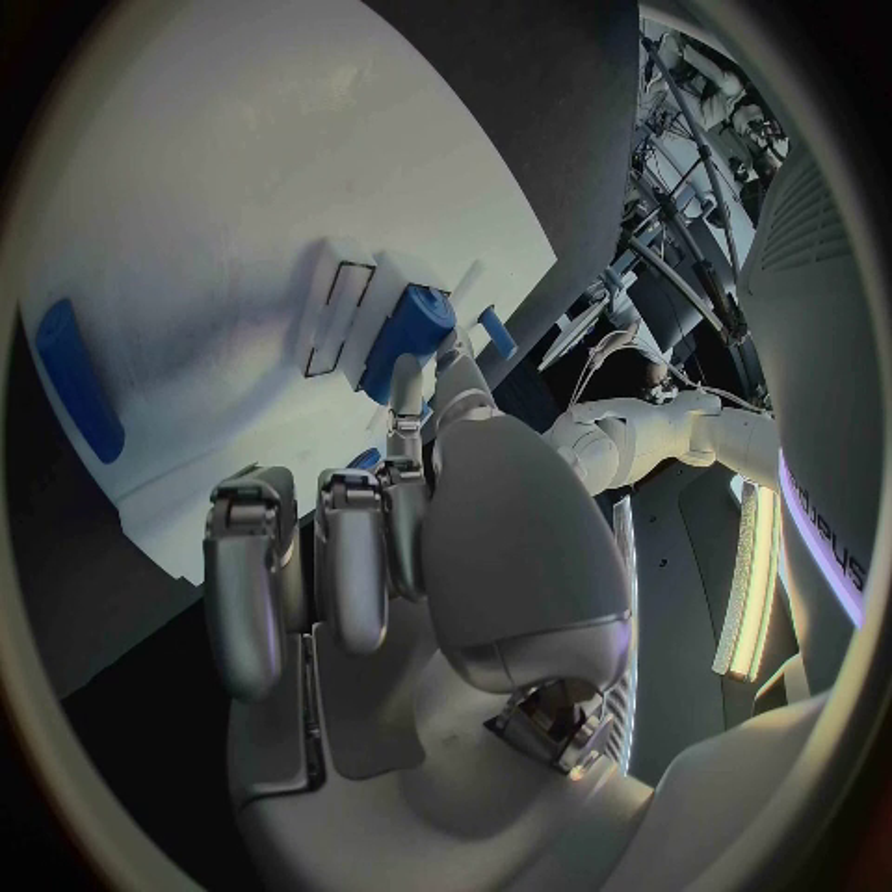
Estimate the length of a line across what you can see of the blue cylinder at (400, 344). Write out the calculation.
True size ≈ 6.3 cm
Endpoints: (364, 390), (441, 294)
Size in the image = √((441 − 364)² + (390 − 294)²) = 123 px
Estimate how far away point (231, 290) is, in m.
0.07
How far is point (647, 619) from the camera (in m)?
1.36
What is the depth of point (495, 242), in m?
0.16
